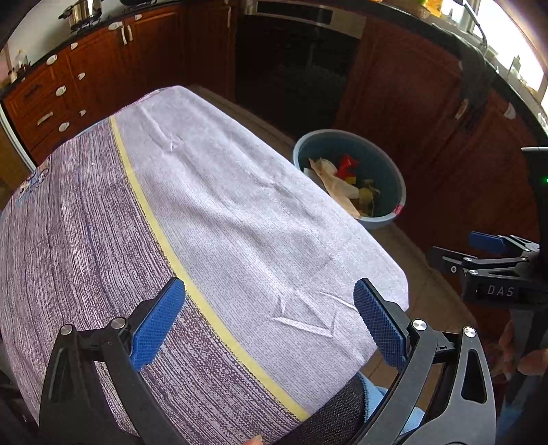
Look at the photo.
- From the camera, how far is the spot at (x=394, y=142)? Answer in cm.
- 55.3cm
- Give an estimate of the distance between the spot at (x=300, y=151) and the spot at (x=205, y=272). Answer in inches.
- 11.6in
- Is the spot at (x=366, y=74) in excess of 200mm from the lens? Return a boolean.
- True
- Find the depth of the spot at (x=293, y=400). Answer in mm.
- 133mm
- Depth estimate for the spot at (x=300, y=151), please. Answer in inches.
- 15.2in
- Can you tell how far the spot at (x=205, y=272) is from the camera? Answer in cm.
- 19.0cm
